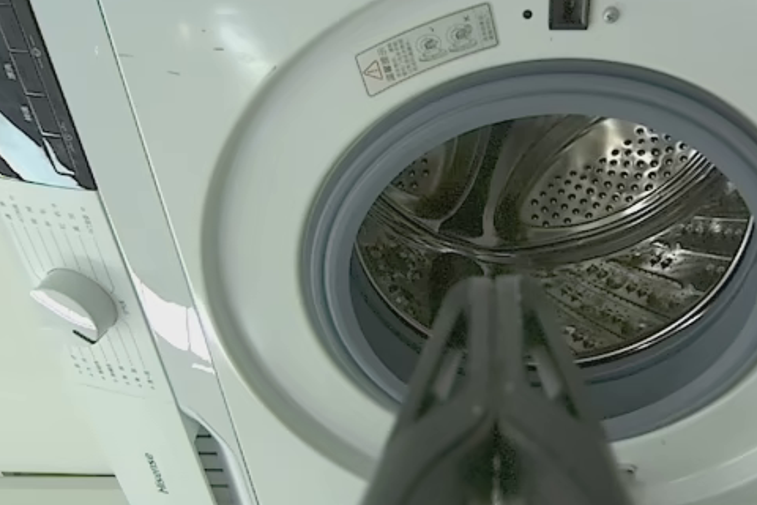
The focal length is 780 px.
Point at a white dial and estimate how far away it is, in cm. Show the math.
Position in the image: (67, 292)
Endpoints: (45, 275), (109, 327)
Size in pixels = sqrt((109 - 45)^2 + (327 - 275)^2) = 82 px
True size ≈ 5.3 cm
Distance from the camera = focal length * true size / size in pixels = 780 * 5.3 / 82 = 50.4 cm
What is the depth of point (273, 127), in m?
0.459
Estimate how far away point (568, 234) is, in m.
0.926
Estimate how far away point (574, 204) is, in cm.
91.7
